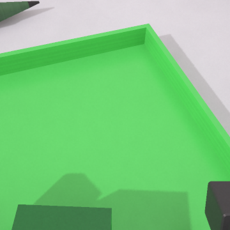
Which is farther out, the spot at [227, 66] or the tray @ [83, 135]? Answer in JSON.
Answer:
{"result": "spot at [227, 66]"}
Which is farther out, the spot at [184, 14] or the spot at [184, 103]? Answer in JSON.
Answer:
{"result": "spot at [184, 14]"}
Which is farther out, the spot at [228, 131] or the spot at [91, 193]? Answer in JSON.
Answer:
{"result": "spot at [228, 131]"}
Which is farther out, the spot at [66, 21] or the spot at [10, 85]? Answer in JSON.
Answer:
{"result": "spot at [66, 21]"}
Report the point-to-point distance between the spot at [66, 21] and the tray @ [83, 135]. In inches, please. Answer in JSON.
Answer:
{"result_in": 4.3}
what is distance between the spot at [91, 193] and the spot at [227, 66]
In inches, please. Answer in JSON.
Answer:
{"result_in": 5.1}
